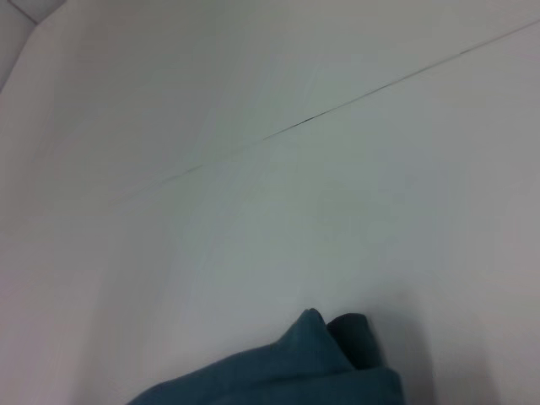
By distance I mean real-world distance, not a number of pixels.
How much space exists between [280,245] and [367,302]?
0.249 feet

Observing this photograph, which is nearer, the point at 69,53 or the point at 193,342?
the point at 193,342

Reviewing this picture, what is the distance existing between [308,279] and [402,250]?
58mm

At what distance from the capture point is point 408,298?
24.8 cm

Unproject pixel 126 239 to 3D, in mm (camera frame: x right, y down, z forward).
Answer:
(-126, 29, 435)

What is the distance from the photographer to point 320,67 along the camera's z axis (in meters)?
0.386

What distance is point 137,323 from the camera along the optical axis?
0.366 meters

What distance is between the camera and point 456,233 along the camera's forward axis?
0.250 metres

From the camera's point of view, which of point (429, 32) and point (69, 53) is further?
point (69, 53)

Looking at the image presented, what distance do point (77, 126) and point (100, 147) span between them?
0.100 meters

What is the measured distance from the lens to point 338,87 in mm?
361

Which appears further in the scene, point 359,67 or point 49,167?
point 49,167

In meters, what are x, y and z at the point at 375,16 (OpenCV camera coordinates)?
(0.073, -0.138, 0.377)

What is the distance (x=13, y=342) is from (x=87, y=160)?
203 millimetres

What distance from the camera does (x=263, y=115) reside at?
40.1 cm

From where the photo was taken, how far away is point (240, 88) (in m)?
0.443

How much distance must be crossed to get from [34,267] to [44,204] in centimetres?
9.2

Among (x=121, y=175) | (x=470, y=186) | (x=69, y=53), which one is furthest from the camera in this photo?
(x=69, y=53)

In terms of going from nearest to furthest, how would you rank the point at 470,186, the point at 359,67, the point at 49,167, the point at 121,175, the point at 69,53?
the point at 470,186 < the point at 359,67 < the point at 121,175 < the point at 49,167 < the point at 69,53

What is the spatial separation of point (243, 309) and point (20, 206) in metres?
0.433

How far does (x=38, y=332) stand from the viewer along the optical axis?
447 mm

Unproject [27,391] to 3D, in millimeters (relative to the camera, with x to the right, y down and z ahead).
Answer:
(-197, 149, 410)

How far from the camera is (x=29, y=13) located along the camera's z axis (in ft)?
3.430
